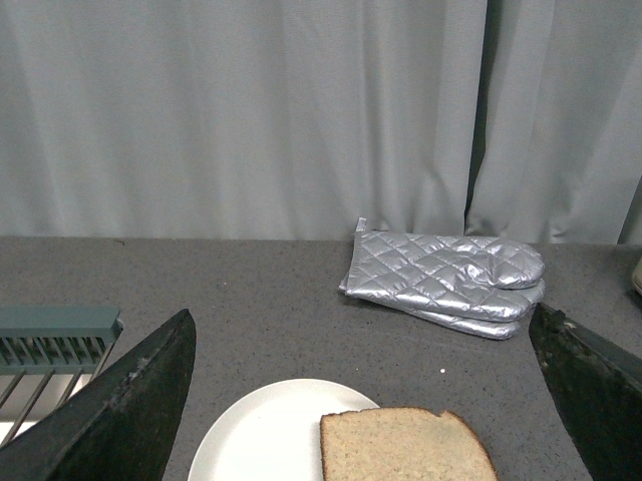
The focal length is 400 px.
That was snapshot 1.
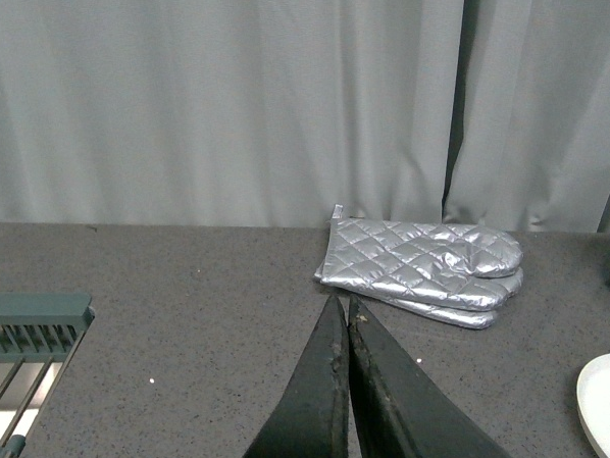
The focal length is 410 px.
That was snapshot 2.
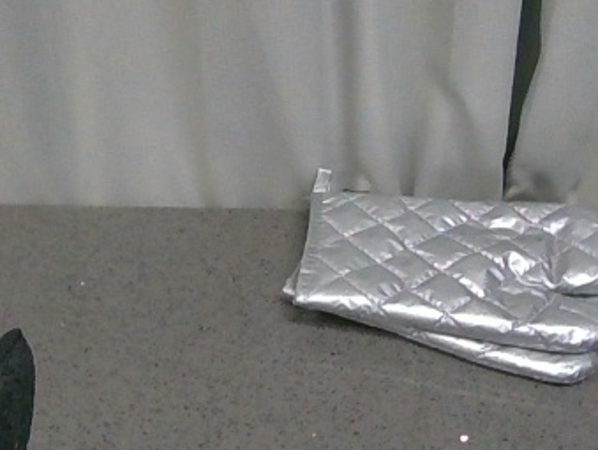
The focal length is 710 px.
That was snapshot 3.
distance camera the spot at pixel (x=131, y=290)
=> 536 millimetres
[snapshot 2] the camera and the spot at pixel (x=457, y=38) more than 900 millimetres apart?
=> no
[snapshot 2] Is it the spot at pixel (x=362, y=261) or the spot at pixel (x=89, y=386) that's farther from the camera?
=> the spot at pixel (x=362, y=261)
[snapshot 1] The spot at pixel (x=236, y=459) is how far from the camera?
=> 348 millimetres
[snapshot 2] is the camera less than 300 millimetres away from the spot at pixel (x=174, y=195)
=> no
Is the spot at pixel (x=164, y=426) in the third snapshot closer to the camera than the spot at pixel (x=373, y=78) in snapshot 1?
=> yes
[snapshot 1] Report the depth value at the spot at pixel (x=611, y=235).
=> 639 millimetres
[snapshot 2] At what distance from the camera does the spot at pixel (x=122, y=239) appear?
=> 607 millimetres
